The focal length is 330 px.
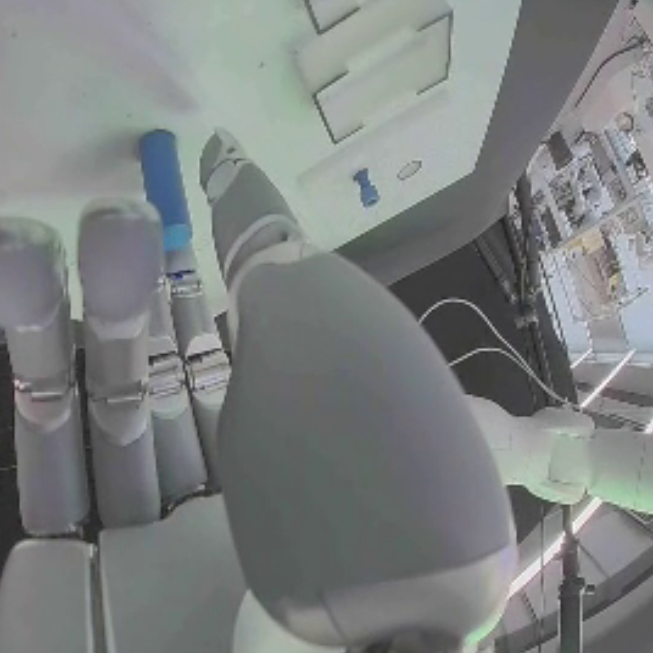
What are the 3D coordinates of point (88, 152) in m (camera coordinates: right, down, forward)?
(-0.102, -0.061, 0.109)

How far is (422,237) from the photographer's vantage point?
0.490m

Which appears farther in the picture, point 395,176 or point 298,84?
point 395,176

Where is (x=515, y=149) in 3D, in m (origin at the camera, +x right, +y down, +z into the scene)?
(0.227, -0.158, 0.333)

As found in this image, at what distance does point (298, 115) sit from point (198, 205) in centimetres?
7.7

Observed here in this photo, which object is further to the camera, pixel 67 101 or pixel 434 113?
pixel 434 113

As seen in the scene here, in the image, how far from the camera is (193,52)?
98mm

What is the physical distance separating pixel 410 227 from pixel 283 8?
1.131 ft

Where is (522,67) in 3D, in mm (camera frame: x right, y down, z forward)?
(153, -148, 193)

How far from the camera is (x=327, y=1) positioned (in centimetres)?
9.2

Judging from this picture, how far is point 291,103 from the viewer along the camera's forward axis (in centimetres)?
14.6

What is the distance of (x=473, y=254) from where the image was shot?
29.76 inches

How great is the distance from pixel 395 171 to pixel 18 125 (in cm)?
24.8

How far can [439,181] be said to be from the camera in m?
0.313

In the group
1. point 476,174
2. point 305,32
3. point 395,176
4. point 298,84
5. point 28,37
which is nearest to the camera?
point 28,37

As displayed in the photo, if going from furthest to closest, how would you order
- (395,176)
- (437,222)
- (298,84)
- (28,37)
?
(437,222) > (395,176) > (298,84) > (28,37)

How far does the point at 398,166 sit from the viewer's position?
244mm

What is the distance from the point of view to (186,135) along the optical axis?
0.133 m

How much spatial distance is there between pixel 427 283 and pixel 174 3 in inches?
29.05

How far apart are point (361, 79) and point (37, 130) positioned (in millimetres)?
138

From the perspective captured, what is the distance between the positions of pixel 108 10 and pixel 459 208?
45.7 centimetres

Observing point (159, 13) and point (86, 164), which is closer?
point (159, 13)

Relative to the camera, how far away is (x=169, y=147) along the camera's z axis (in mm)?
112
